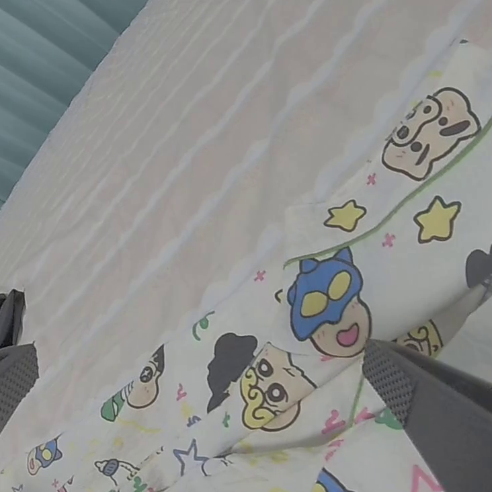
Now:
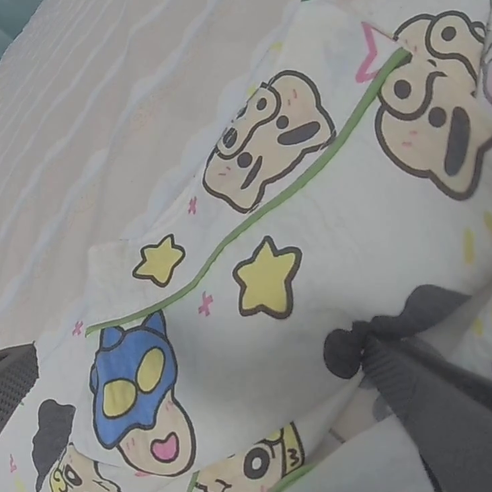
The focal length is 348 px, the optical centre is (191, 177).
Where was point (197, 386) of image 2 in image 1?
[379, 291]
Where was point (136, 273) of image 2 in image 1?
[327, 223]
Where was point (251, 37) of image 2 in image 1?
[398, 60]
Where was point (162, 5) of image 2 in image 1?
[306, 20]
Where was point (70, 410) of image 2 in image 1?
[249, 338]
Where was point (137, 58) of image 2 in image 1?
[287, 65]
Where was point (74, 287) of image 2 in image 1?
[245, 246]
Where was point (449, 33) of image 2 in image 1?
out of view
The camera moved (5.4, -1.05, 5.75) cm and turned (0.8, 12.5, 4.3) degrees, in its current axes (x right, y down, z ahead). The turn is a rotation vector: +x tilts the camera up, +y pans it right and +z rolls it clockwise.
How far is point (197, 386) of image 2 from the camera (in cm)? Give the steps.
Same point in image 1: (379, 291)
Lens distortion: too large to triangulate
Depth ≈ 8.8 cm
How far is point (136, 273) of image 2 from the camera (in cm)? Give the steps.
Same point in image 1: (327, 223)
Lens distortion: too large to triangulate
Depth ≈ 13.0 cm
